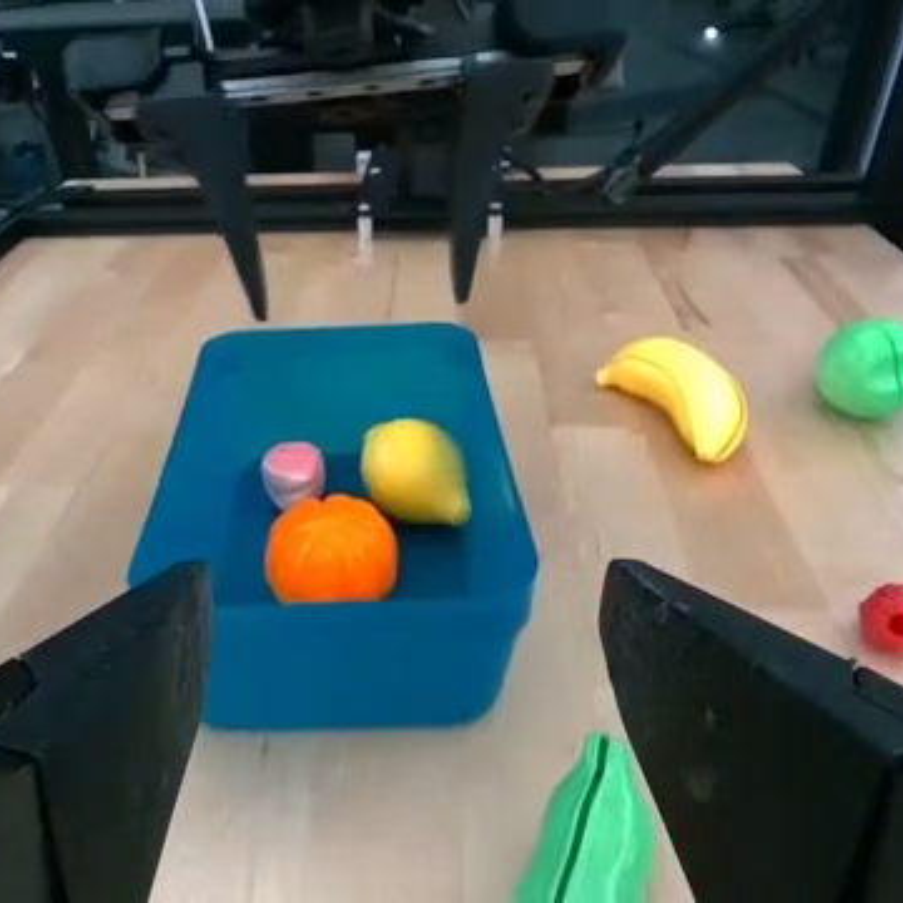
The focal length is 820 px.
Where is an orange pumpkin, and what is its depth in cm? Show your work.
Location: (334, 540)
Endpoints: (267, 548), (397, 548)
Span in the image = 397 − 267 = 130 px
Physical span ≈ 4.9 cm
Distance from the camera = focal length × physical span / span in the image = 820 × 4.9 / 130 = 30.9 cm
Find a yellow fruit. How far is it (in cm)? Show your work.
Location: (412, 465)
Endpoints: (416, 420), (416, 522)
Span in the image = 522 − 420 = 102 px
Physical span ≈ 4.4 cm
Distance from the camera = focal length × physical span / span in the image = 820 × 4.4 / 102 = 35.4 cm
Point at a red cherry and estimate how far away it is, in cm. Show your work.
Location: (896, 610)
Endpoints: (899, 585), (899, 653)
Span in the image = 653 − 585 = 68 px
Physical span ≈ 2.4 cm
Distance from the camera = focal length × physical span / span in the image = 820 × 2.4 / 68 = 28.9 cm
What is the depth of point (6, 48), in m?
1.050
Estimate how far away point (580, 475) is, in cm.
39.2
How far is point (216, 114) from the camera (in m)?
0.270
